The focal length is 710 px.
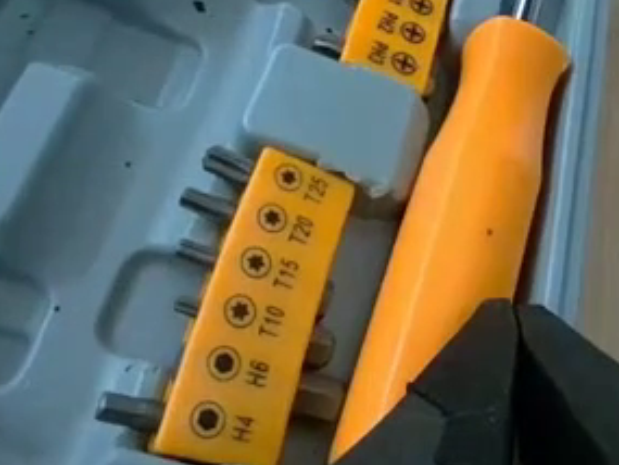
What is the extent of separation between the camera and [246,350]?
10.2 centimetres

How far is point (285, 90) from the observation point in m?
0.118

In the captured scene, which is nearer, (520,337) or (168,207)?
(520,337)

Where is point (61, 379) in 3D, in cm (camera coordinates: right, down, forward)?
(-3.4, 2.1, 10.9)

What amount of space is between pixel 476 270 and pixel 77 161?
2.54 inches

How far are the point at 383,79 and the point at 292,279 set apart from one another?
0.040m

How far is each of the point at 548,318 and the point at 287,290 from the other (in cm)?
3.8

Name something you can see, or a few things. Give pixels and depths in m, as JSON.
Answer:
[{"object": "orange-handled screwdriver", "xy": [452, 224], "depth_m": 0.106}]

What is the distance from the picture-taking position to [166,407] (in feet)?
0.332

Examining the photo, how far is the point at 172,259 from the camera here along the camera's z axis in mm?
116

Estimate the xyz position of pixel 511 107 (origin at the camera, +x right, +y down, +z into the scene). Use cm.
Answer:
(3.4, -2.1, 11.6)

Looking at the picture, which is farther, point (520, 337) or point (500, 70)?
point (500, 70)

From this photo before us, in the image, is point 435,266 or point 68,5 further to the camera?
point 68,5

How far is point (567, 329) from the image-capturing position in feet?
0.291

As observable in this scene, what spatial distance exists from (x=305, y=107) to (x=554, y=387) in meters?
0.063

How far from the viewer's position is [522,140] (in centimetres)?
11.4

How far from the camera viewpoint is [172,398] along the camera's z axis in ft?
0.325

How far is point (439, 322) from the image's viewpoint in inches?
3.93
